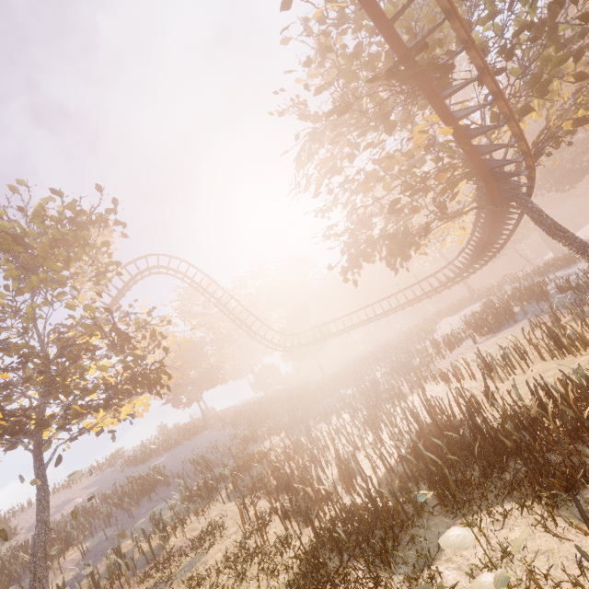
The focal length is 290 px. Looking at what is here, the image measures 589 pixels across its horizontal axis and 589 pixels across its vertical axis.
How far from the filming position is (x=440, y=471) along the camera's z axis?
7.41 meters

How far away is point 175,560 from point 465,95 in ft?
230

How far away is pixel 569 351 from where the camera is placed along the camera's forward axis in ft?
35.0

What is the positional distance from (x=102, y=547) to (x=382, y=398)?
1605cm

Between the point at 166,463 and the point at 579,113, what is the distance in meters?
39.2

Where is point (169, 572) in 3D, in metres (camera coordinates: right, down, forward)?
(-4.00, 8.92, 9.44)

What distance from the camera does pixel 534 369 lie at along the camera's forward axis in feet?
36.6

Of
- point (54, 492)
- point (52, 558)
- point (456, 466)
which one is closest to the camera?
point (456, 466)

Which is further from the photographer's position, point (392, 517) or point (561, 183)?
point (561, 183)

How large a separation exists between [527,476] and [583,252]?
1008 centimetres

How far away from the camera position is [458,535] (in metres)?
3.39

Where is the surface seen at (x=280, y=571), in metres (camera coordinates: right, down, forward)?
(-0.35, 6.86, 7.30)

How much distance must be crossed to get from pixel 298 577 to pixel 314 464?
5912 mm

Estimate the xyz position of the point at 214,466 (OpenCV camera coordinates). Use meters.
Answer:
(-5.03, 10.85, 18.61)

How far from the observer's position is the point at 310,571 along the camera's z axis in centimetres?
659

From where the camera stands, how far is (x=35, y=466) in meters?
11.7

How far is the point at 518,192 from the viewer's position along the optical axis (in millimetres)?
12891

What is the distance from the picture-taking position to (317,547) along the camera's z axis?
7336mm

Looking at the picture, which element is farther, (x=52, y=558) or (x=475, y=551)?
(x=52, y=558)

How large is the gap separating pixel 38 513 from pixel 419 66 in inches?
791

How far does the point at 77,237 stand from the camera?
42.4 ft

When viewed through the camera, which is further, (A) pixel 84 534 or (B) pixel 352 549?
(A) pixel 84 534

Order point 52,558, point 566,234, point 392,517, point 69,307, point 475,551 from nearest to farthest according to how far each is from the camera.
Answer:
point 475,551 < point 392,517 < point 69,307 < point 566,234 < point 52,558
